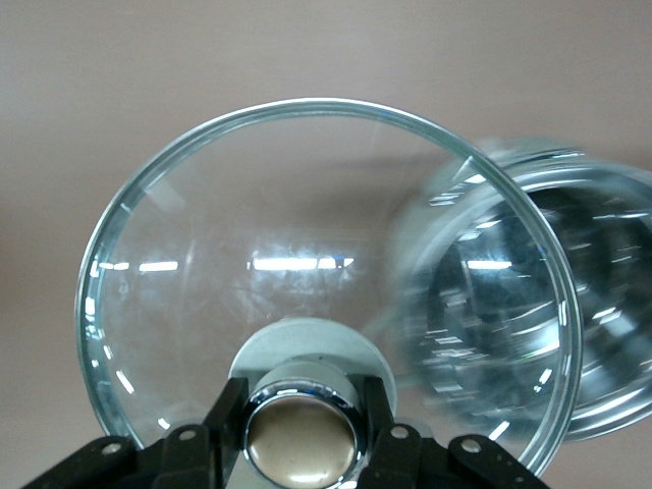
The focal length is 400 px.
the point at (532, 228) depth estimate ... 7.6 in
sensor-to-point at (636, 320) distance ... 14.1 in
the point at (194, 428) to the point at (636, 320) straight line ... 15.8 in
farther object (the point at (192, 460) | the point at (61, 106)) ... The point at (61, 106)
depth order the point at (180, 185) vs the point at (194, 428) - farther ... The point at (180, 185)
est. distance the point at (61, 106) to the point at (532, 228) ... 18.4 in
